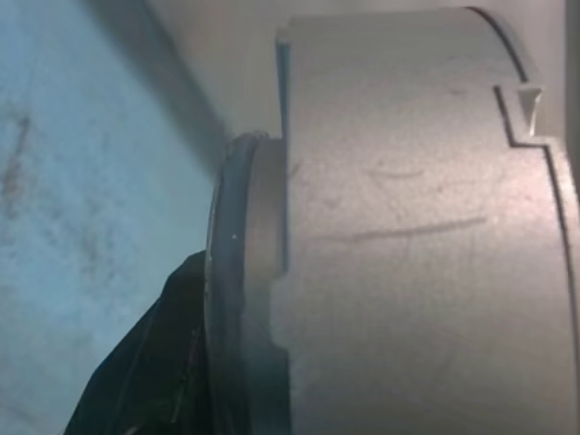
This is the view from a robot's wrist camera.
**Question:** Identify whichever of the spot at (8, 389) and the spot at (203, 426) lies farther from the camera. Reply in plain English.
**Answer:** Between the spot at (8, 389) and the spot at (203, 426), the one lying at greater depth is the spot at (8, 389).

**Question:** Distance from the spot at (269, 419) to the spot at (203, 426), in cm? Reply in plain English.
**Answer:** Measured in 3D, the distance from the spot at (203, 426) to the spot at (269, 419) is 0.9 cm.

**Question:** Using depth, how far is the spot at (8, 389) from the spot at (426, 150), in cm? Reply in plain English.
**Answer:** A straight line from the spot at (8, 389) to the spot at (426, 150) would be 17.7 cm long.

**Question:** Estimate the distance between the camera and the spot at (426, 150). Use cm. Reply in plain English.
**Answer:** The range from the camera to the spot at (426, 150) is 6.3 cm.

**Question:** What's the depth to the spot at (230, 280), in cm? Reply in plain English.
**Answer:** The distance from the camera to the spot at (230, 280) is 6.8 cm.

